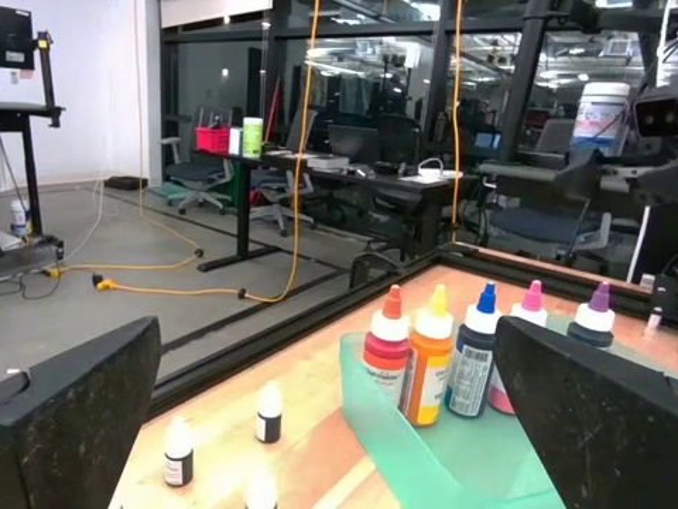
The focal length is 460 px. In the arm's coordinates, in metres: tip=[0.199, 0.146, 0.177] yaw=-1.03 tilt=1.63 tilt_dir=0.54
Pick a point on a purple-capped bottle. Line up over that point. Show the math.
Purple-capped bottle: at (589, 330)
Spot straight below the gripper: below the picture
Error right in the picture ≈ 0.255 m
Error up in the picture ≈ 0.256 m
Picture right, in the arm's axes = (cos(yaw), sin(yaw)) = (cos(-1.03), sin(-1.03)) = (0.515, -0.857)
Picture up, in the arm's axes = (-sin(yaw), cos(yaw)) = (0.857, 0.515)
Move = error right × picture right + error up × picture up = 0.255 × (0.515, -0.857) + 0.256 × (0.857, 0.515) = (0.351, -0.087) m
New position = tip + move = (0.199, 0.146) + (0.351, -0.087) = (0.550, 0.059) m
Distance to move = √(0.351² + (-0.087)²) = 0.362 m
Already lined up (within 0.02 m)? 0.362 ≥ 0.02, so no
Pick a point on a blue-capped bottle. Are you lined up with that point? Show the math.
Blue-capped bottle: at (473, 358)
Spot straight below the gripper: below the picture
Error right in the picture ≈ 0.150 m
Error up in the picture ≈ 0.235 m
Picture right, in the arm's axes = (cos(yaw), sin(yaw)) = (cos(-1.03), sin(-1.03)) = (0.515, -0.857)
Picture up, in the arm's axes = (-sin(yaw), cos(yaw)) = (0.857, 0.515)
Move = error right × picture right + error up × picture up = 0.150 × (0.515, -0.857) + 0.235 × (0.857, 0.515) = (0.279, -0.008) m
New position = tip + move = (0.199, 0.146) + (0.279, -0.008) = (0.478, 0.138) m
Distance to move = √(0.279² + (-0.008)²) = 0.279 m
Lined up (within 0.02 m)? 0.279 ≥ 0.02, so no
